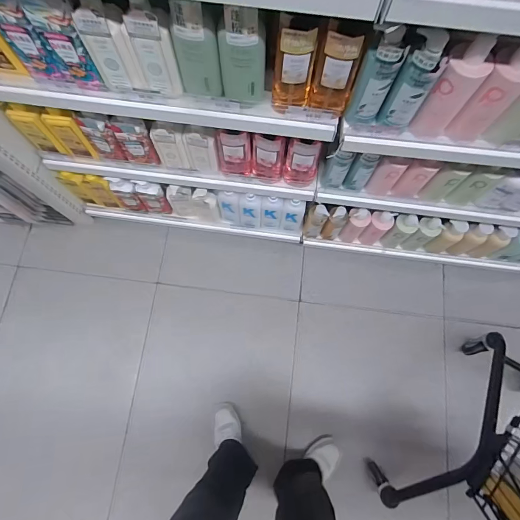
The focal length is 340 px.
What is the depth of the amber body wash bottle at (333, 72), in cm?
67.9
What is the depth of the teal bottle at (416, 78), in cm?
65.2
